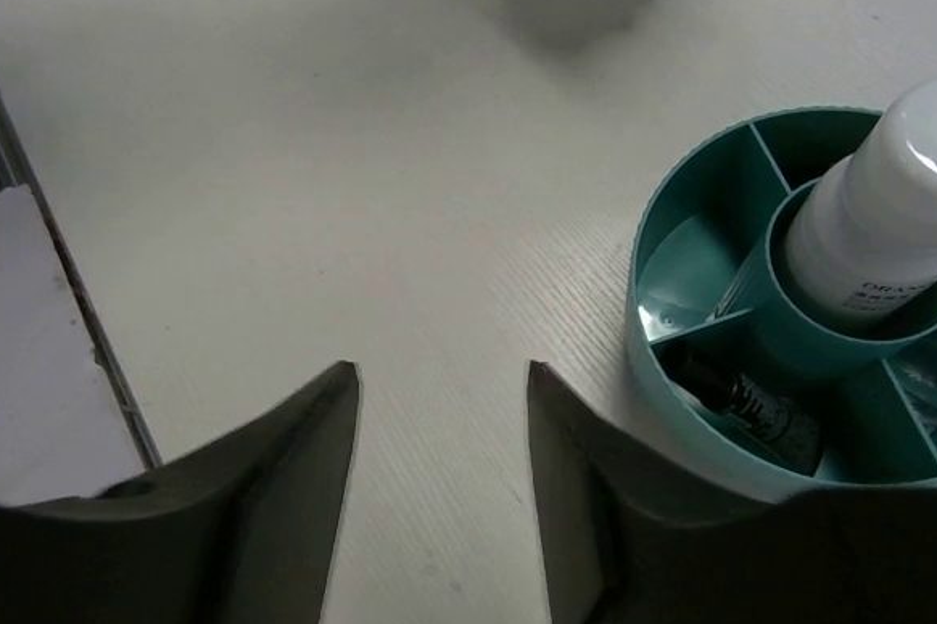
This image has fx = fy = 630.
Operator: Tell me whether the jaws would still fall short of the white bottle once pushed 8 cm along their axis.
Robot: No
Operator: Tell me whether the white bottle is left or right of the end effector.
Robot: Right
